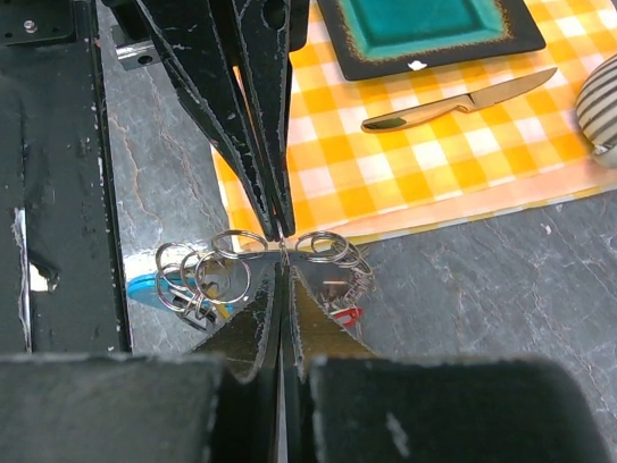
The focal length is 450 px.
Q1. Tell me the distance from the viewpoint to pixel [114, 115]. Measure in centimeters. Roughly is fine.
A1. 37 cm

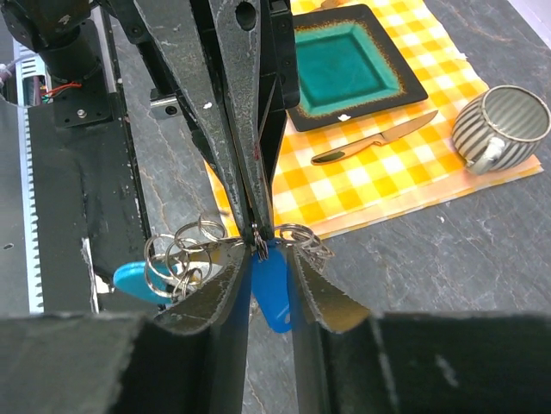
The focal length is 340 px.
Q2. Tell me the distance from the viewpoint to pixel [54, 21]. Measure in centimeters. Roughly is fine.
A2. 37 cm

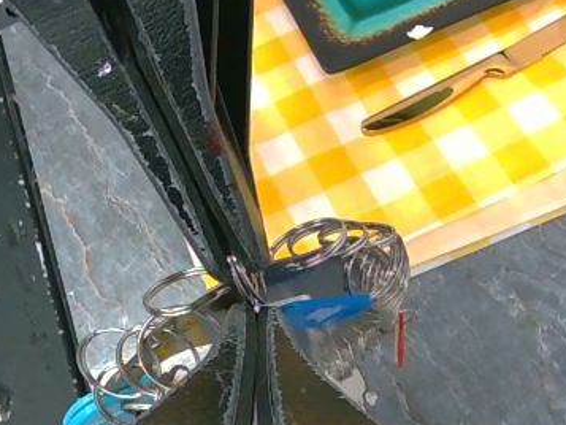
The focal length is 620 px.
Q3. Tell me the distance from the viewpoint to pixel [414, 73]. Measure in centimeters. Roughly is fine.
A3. 42 cm

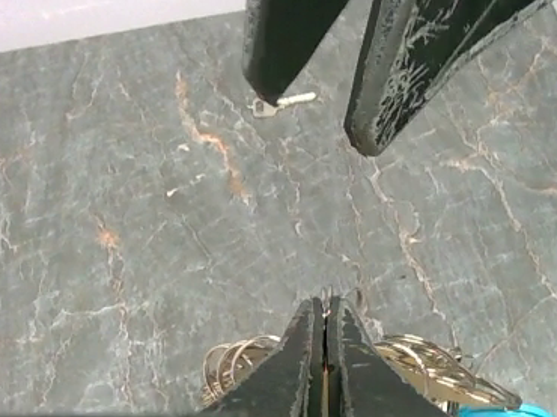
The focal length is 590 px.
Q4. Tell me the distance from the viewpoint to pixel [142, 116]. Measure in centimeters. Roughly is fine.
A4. 52 cm

